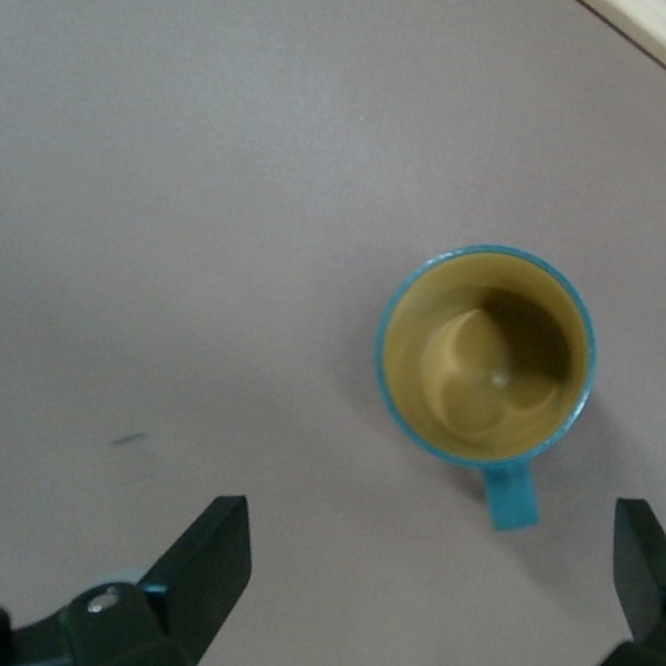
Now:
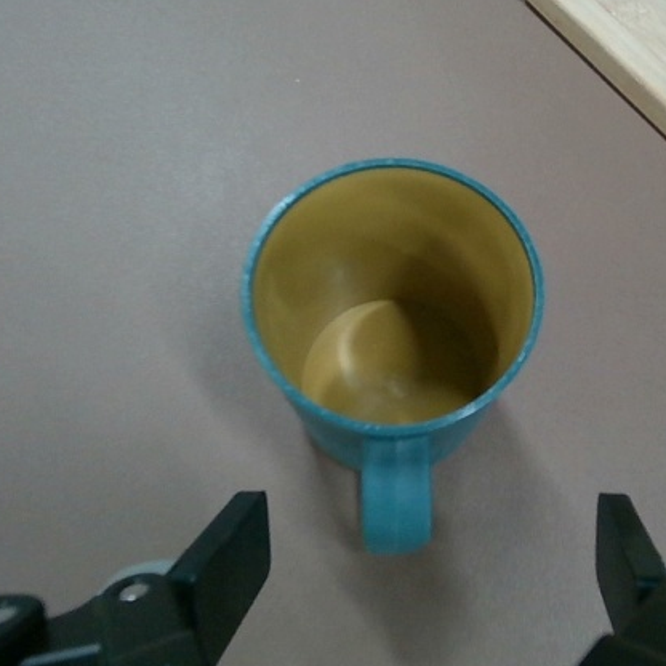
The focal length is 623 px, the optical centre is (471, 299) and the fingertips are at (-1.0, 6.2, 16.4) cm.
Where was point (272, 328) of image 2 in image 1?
[395, 374]
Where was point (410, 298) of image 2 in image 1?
[494, 305]
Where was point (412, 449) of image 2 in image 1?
[517, 467]
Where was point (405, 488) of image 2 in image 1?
[516, 493]
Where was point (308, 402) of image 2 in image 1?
[430, 441]
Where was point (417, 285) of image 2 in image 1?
[497, 297]
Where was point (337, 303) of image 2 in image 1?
[436, 324]
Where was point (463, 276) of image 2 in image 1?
[530, 296]
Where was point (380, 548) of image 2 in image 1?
[502, 529]
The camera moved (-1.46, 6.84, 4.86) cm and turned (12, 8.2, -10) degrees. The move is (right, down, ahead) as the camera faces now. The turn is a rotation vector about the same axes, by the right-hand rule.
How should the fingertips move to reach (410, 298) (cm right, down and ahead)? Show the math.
Same point in image 1: (494, 305)
Lens distortion: small
With the camera's turn undone = (494, 305) rotated by (-12, -8.2, 10) degrees = (391, 434)
Parallax in y = 434 - 298 = 136 px
Pixels from centre = 434 - 299 = 135 px
Depth = (focal length * move down - pixels from centre * move ahead) / parallax = (623 * 6.84 - 135 * 4.86) / 136 = (4261.32 - 656.1) / 136 = 3605.22 / 136 = 26.5 cm
Right of the camera = (x - centre x) * depth / focal length = (410 - 471) * 26.5 / 623 = -2.6 cm
Down from the camera = (y - centre y) * depth / focal length = (298 - 299) * 26.5 / 623 = 0.0 cm
From the fingertips = (right, down, depth) - fingertips = (-2.6, 0.0, 26.5) - (-1.0, 6.2, 16.4) = (-1.6, -6.2, 10.1) cm
Would closing now pinch that exact spot? no
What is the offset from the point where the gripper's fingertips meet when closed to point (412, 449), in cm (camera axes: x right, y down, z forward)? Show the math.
Same point in image 1: (517, 467)
Lens distortion: small
With the camera's turn undone = (517, 467) rotated by (-12, -8.2, 10) degrees = (383, 616)
Parallax in y = 616 - 449 = 167 px
Pixels from centre = 616 - 299 = 317 px
Depth = (focal length * move down - pixels from centre * move ahead) / parallax = (623 * 6.84 - 317 * 4.86) / 167 = (4261.32 - 1540.62) / 167 = 2720.7 / 167 = 16.3 cm
Right of the camera = (x - centre x) * depth / focal length = (412 - 471) * 16.3 / 623 = -1.5 cm
Down from the camera = (y - centre y) * depth / focal length = (449 - 299) * 16.3 / 623 = 3.9 cm
From the fingertips = (right, down, depth) - fingertips = (-1.5, 3.9, 16.3) - (-1.0, 6.2, 16.4) = (-0.5, -2.3, -0.1) cm
Would closing now pinch that exact spot? no
